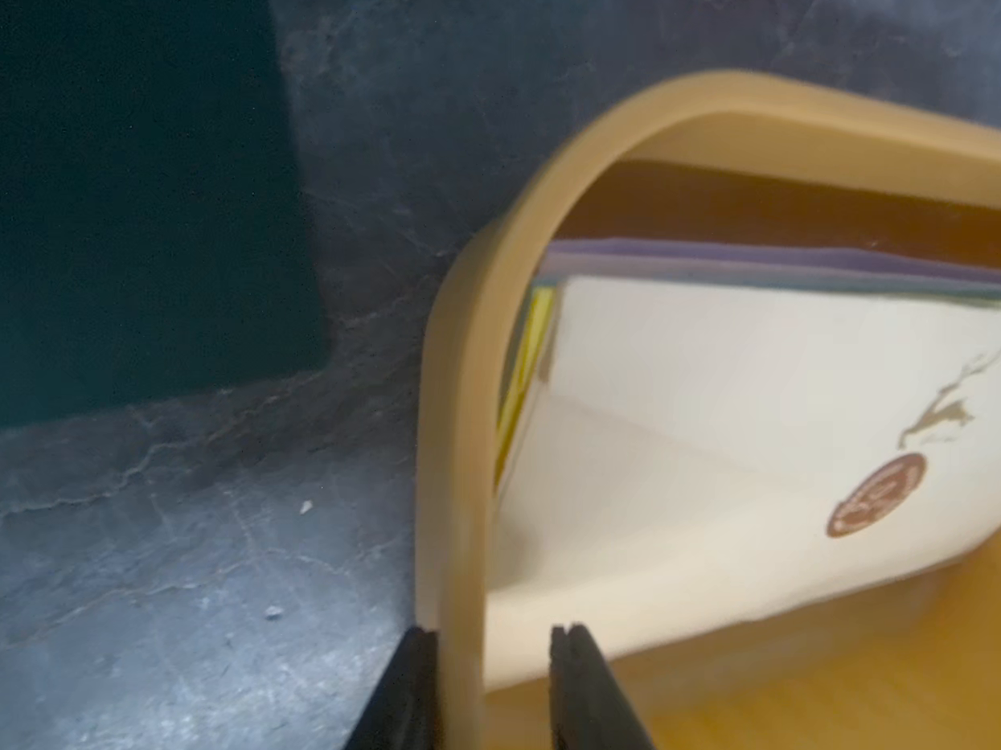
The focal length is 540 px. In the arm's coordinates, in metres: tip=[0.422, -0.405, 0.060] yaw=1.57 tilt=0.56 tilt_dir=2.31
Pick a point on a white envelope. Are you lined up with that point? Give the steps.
White envelope: pixel (769, 449)
Going straight down, the gripper lands at: (416, 534)
Error right in the image ≈ 0.062 m
Error up in the image ≈ 0.026 m
Image right, in the arm's axes = (cos(yaw), sin(yaw)) = (cos(1.57), sin(1.57)) = (0.001, 1.000)
Image up, in the arm's axes = (-sin(yaw), cos(yaw)) = (-1.000, 0.001)
Move = error right × image right + error up × image up = 0.062 × (0.001, 1.000) + 0.026 × (-1.000, 0.001) = (-0.026, 0.062) m
Target = tip + move = (0.422, -0.405) + (-0.026, 0.062) = (0.396, -0.343) m
Length of the move = √((-0.026)² + 0.062²) = 0.067 m
Lined up (within 0.02 m)? 0.067 ≥ 0.02, so no
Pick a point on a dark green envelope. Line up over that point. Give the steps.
Dark green envelope: pixel (18, 239)
Going straight down, the gripper lands at: (416, 534)
Error right in the image ≈ -0.076 m
Error up in the image ≈ 0.068 m
Image right, in the arm's axes = (cos(yaw), sin(yaw)) = (cos(1.57), sin(1.57)) = (0.001, 1.000)
Image up, in the arm's axes = (-sin(yaw), cos(yaw)) = (-1.000, 0.001)
Move = error right × image right + error up × image up = -0.076 × (0.001, 1.000) + 0.068 × (-1.000, 0.001) = (-0.068, -0.076) m
Target = tip + move = (0.422, -0.405) + (-0.068, -0.076) = (0.354, -0.481) m
Length of the move = √((-0.068)² + (-0.076)²) = 0.102 m
Lined up to begin with (within 0.02 m)? 0.102 ≥ 0.02, so no
